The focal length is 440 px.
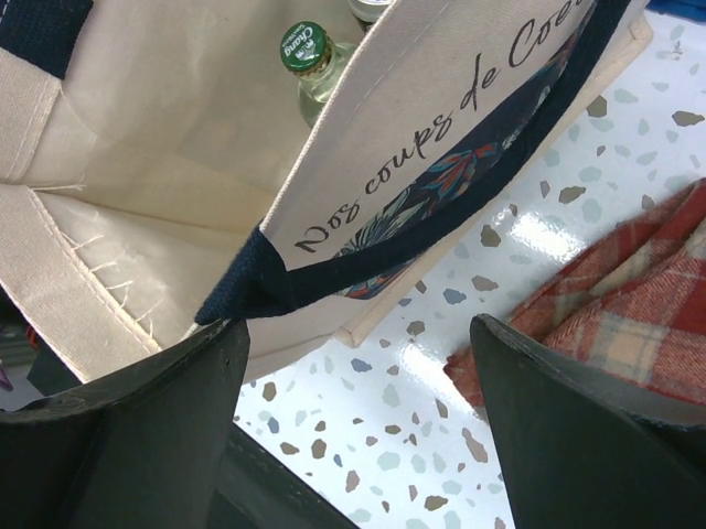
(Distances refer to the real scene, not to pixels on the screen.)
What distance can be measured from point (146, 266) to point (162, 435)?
0.142 metres

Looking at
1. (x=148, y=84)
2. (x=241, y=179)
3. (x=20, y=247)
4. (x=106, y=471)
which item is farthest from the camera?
(x=241, y=179)

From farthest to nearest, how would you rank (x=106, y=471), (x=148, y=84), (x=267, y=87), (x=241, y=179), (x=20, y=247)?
(x=241, y=179), (x=267, y=87), (x=148, y=84), (x=20, y=247), (x=106, y=471)

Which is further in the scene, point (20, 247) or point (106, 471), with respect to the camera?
point (20, 247)

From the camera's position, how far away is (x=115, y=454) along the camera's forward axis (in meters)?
0.069

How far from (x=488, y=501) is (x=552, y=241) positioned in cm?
21.6

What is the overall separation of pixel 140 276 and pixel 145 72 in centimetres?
10.7

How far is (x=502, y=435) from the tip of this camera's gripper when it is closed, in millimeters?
58

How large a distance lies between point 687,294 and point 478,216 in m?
0.152

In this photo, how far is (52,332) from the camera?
167mm

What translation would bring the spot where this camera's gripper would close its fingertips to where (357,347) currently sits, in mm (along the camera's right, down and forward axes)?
(-2, 50, 240)

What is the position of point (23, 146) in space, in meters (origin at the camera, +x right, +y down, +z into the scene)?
(-0.154, -0.057, 0.195)

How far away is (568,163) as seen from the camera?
337mm

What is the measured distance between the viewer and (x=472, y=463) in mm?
354

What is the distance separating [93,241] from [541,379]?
201 millimetres

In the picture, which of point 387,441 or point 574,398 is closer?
point 574,398

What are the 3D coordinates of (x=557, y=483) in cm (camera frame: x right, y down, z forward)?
(3.8, 4.1, 8.3)

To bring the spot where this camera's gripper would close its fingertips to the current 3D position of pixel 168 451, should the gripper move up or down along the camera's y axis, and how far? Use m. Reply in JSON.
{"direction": "down", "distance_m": 0.019}

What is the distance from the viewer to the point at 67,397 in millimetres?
78

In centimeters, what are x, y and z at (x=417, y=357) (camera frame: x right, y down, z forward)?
(4.8, 7.4, 37.2)

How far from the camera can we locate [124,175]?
242 mm

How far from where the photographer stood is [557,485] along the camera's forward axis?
3.27 inches

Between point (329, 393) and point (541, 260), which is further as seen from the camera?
point (329, 393)

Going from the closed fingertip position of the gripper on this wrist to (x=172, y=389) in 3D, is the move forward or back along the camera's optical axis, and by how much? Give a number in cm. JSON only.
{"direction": "back", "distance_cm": 6.0}

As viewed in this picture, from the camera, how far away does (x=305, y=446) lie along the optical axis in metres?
0.403

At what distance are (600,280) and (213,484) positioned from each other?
286 mm

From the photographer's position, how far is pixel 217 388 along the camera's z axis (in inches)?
4.60
